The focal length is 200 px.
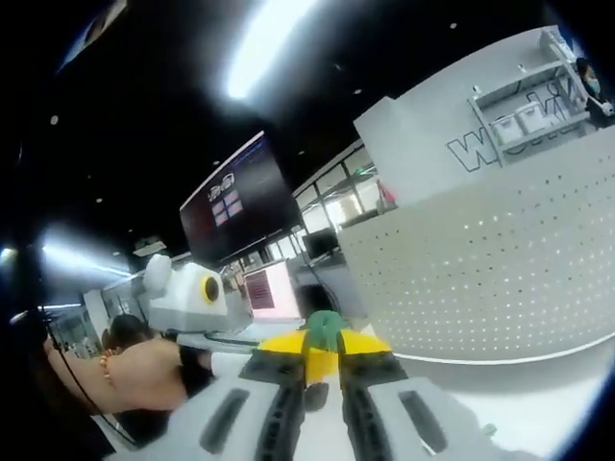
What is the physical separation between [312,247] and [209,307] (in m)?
2.881

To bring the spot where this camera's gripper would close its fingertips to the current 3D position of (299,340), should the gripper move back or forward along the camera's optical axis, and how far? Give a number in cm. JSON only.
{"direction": "back", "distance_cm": 4.0}

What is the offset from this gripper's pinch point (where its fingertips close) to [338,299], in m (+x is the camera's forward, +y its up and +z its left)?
(2.485, -0.786, -0.236)

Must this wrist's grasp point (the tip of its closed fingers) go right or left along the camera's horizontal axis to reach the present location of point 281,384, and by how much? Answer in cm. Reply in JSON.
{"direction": "left", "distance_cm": 2.4}

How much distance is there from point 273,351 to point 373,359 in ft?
0.138

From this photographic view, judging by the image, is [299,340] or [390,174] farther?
[390,174]

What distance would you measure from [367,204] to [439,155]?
6.719 feet

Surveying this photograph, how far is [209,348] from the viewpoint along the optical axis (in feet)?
0.382

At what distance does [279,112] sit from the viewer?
2262 millimetres

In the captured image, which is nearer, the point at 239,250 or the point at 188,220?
the point at 239,250

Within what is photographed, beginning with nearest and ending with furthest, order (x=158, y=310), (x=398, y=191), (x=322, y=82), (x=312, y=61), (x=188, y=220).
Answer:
(x=158, y=310)
(x=188, y=220)
(x=312, y=61)
(x=322, y=82)
(x=398, y=191)

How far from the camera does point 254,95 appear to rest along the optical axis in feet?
5.939

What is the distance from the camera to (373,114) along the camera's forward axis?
102.61 inches

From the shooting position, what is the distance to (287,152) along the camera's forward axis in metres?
3.397

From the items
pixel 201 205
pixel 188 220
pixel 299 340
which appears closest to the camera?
pixel 299 340

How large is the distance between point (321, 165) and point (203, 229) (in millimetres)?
4050

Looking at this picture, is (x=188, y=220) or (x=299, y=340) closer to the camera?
(x=299, y=340)

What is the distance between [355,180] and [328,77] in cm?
252.3

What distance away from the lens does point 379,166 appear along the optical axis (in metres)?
2.827

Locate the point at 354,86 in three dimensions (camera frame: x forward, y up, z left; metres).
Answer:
(2.069, 1.907, -0.434)

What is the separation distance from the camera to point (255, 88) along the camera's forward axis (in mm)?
1710

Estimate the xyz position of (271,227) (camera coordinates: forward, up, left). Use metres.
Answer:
(0.626, 0.027, 0.152)

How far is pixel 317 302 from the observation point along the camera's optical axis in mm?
2670

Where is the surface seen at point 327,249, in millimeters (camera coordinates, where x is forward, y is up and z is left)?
(2997, -196, -105)

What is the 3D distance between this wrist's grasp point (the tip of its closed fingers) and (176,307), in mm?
130

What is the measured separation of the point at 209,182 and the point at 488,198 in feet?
2.841

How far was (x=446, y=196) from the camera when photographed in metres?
0.267
